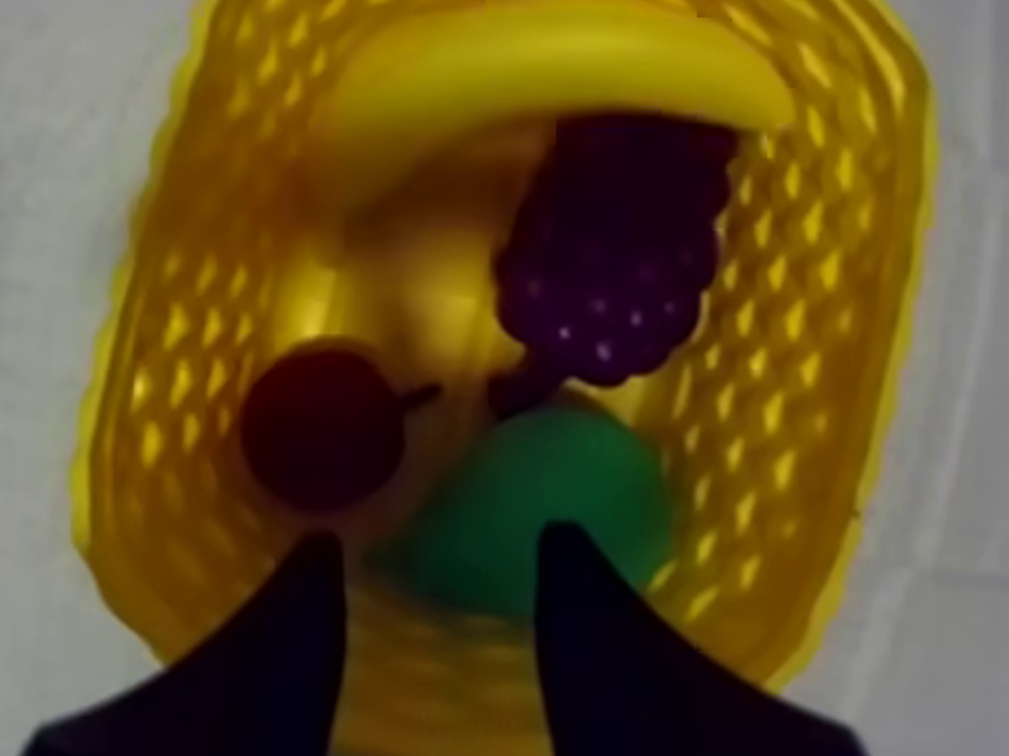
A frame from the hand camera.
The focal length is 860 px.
the small red fruit span across (cm) ... 5
nearest pick (the small red fruit, the yellow basket) ... yellow basket
Distance (the small red fruit at (322, 420), the yellow basket at (867, 278)) (cm) ... 16
